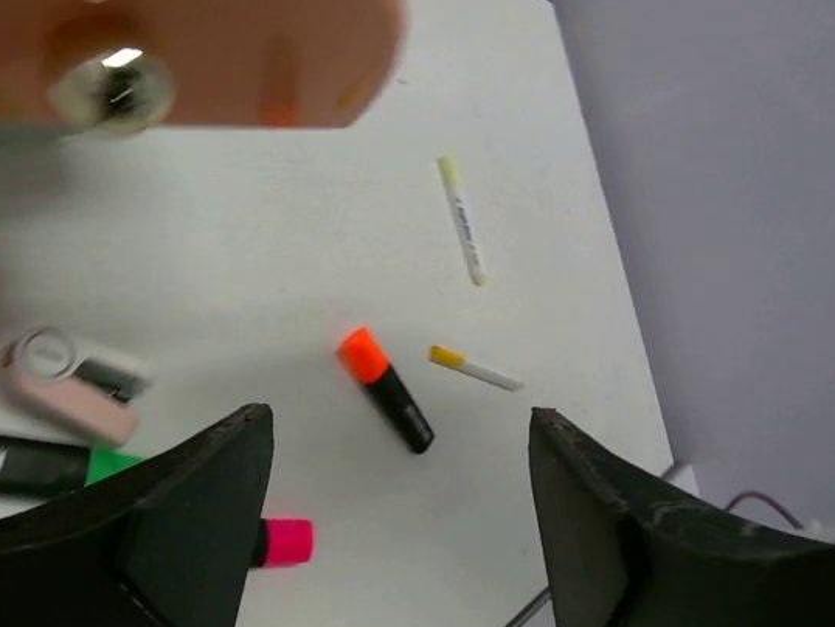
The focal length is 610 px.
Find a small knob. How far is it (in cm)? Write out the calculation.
Position in the image: (118, 92)
Opposite edges: (63, 120), (166, 68)
Span in the image = sqrt((166 - 63)^2 + (120 - 68)^2) = 115 px
Physical span: about 2.3 cm
Depth = focal length * physical span / span in the image = 610 * 2.3 / 115 = 12.2 cm
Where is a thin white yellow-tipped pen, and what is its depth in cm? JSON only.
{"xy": [447, 165], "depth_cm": 57.1}
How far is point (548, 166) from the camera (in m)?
0.731
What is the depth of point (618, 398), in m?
0.754
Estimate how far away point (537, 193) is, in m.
0.697
